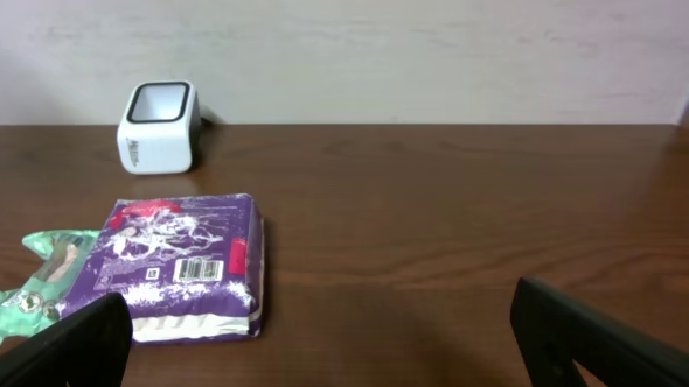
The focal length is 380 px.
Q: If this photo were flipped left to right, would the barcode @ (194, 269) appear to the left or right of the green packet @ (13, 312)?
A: Left
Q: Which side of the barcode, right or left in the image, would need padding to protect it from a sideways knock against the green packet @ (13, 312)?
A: Left
